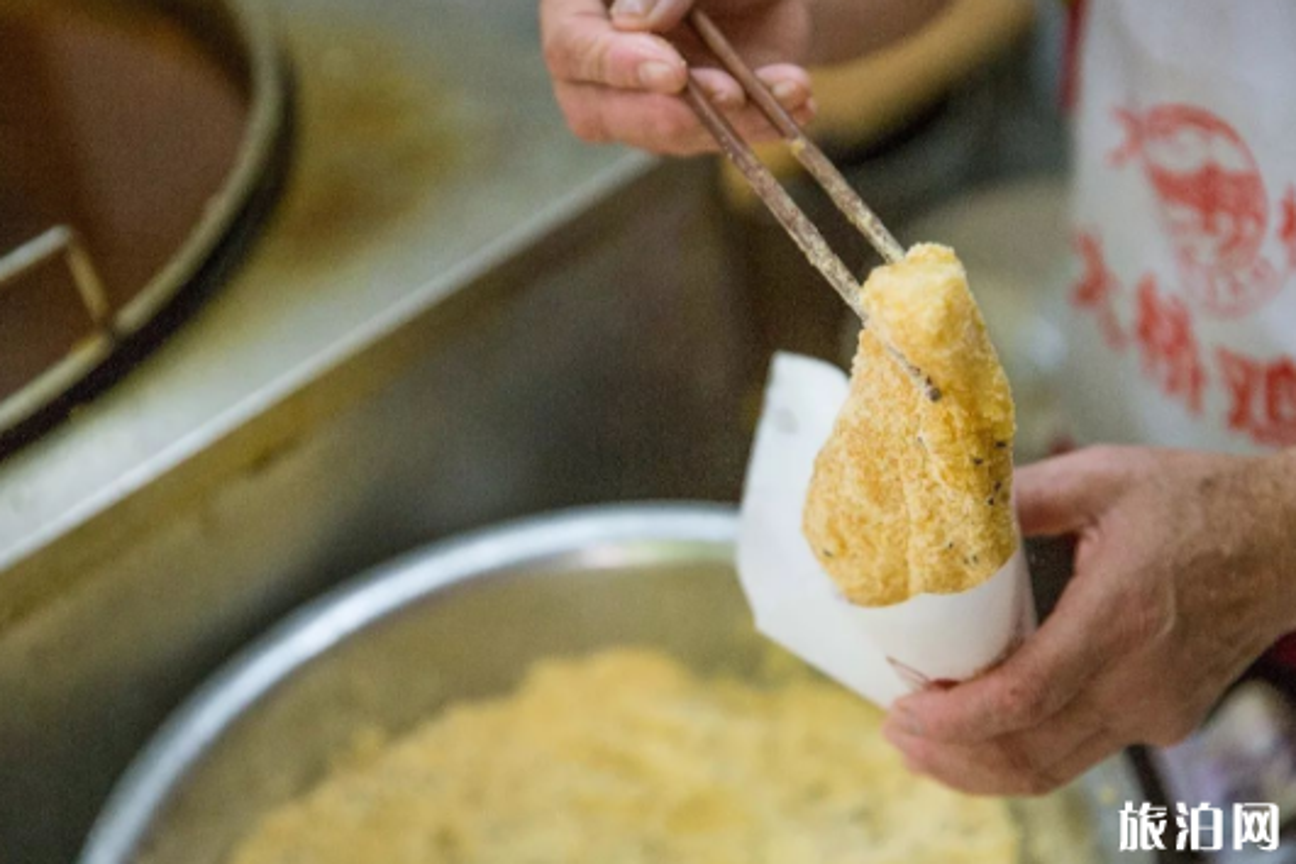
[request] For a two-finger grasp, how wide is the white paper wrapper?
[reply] About 9.5 cm
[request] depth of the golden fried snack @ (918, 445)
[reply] About 64.7 cm
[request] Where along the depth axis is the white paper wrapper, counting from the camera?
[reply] About 73.1 cm
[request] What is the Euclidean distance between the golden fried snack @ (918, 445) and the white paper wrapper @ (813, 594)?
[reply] About 10.3 cm
